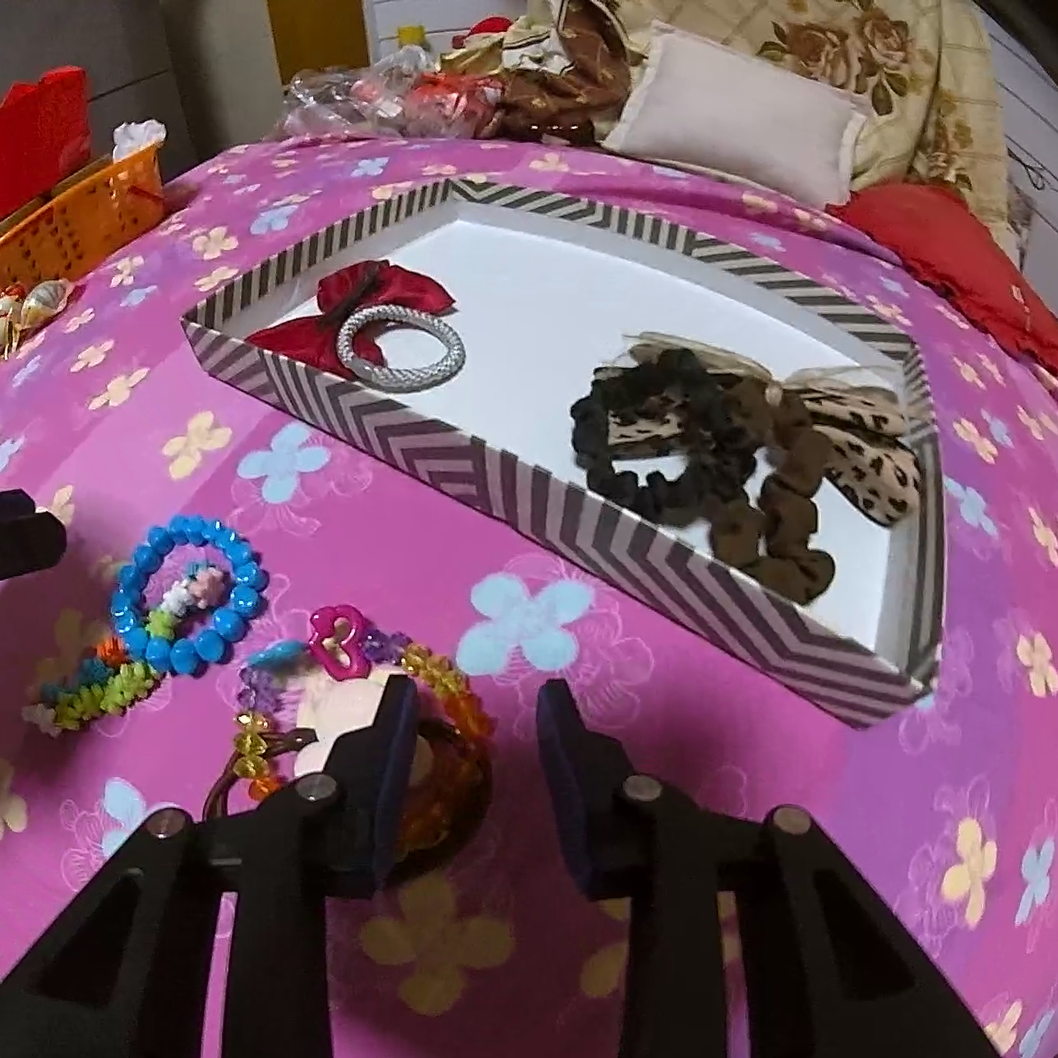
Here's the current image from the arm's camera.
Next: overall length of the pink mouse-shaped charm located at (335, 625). 2.1 cm
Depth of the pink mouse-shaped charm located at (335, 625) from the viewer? 13.8 cm
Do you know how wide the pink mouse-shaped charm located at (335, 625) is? 1.5 cm
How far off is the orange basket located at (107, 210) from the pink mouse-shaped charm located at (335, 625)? 65.4 cm
